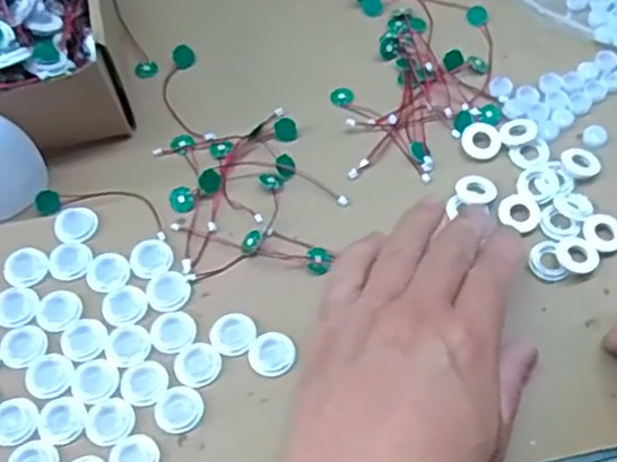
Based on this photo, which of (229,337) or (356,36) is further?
(356,36)

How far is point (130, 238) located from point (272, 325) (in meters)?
0.098

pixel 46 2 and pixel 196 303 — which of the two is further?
pixel 46 2

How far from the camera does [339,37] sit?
48.9 cm

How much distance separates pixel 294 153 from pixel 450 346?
0.188 m

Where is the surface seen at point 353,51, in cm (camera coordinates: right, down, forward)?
(3.0, -11.8, 48.1)

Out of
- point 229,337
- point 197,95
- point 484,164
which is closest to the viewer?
point 229,337

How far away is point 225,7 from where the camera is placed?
1.676 feet

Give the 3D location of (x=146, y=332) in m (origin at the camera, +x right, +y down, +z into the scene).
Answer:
(-0.084, 0.053, 0.387)

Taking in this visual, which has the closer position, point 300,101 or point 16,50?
point 16,50

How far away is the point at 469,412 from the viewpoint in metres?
0.284

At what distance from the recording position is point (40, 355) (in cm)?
38.3

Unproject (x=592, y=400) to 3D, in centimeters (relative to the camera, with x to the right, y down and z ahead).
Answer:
(14.1, 8.4, 35.0)

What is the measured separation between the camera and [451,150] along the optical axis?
0.431m

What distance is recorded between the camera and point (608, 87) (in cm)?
44.3

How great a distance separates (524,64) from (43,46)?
29.0cm

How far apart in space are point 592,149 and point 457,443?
0.226 m

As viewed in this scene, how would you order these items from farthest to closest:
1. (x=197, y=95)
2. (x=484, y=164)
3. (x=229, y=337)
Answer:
(x=197, y=95) > (x=484, y=164) > (x=229, y=337)

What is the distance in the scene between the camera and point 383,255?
1.132ft

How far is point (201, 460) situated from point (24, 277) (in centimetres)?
14.3

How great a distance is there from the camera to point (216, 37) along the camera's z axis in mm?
497

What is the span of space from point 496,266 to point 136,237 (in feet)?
0.657

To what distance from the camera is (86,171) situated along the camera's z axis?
44.6 centimetres
